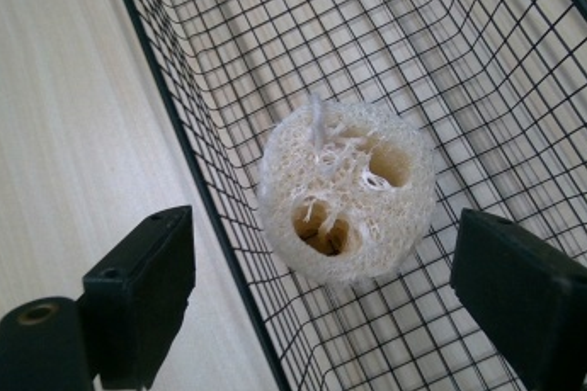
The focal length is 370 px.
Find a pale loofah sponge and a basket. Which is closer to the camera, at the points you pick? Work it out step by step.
Pale loofah sponge: at (346, 191), depth: about 12.2 cm
Basket: at (504, 72), depth: about 18.2 cm
Compare the depths: 12.2 < 18.2
Answer: pale loofah sponge
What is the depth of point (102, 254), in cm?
21.7
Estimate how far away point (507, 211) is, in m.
0.189
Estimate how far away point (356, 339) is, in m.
0.190
